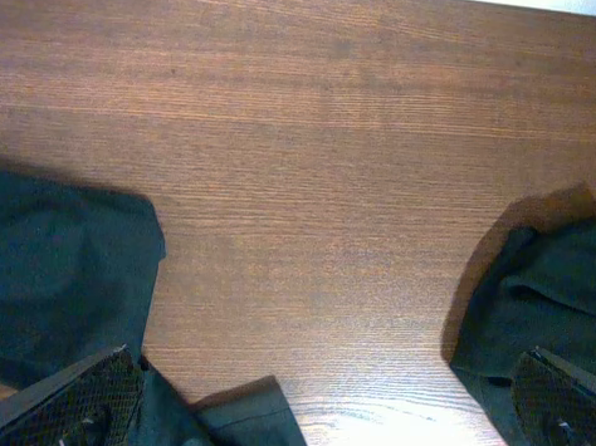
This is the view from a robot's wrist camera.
### Would the centre of the photo get closer to the dark fabric seen at 582,295 if the dark fabric seen at 582,295 were nudged slightly leftward?
Yes

### Should the operator aim the camera further left or right to push the dark fabric seen at 582,295 out of the frame sooner?
Left

### If the camera were level and pointing due north, would the black cloth seen at 45,249 be toward the west or east?
West

